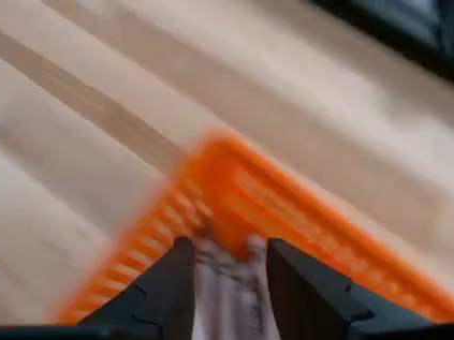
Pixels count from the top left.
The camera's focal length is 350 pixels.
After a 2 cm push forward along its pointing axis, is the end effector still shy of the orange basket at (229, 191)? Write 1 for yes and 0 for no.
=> 1
